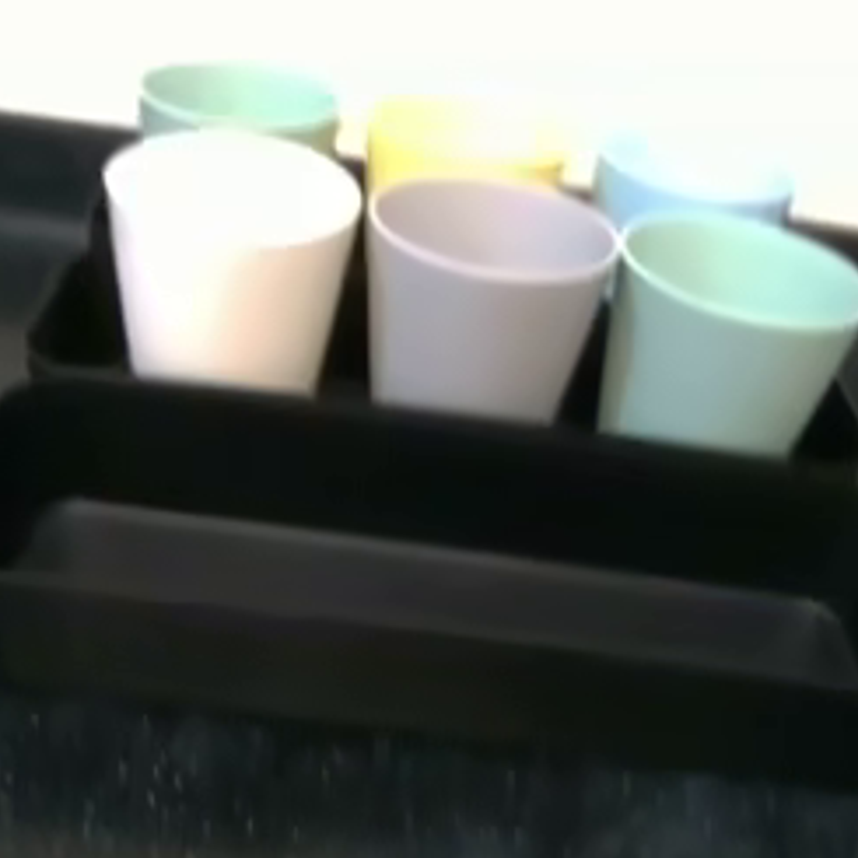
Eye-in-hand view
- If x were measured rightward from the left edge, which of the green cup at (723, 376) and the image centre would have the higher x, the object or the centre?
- the object
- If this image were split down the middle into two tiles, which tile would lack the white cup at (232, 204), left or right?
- right
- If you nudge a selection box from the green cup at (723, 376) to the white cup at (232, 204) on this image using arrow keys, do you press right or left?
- left
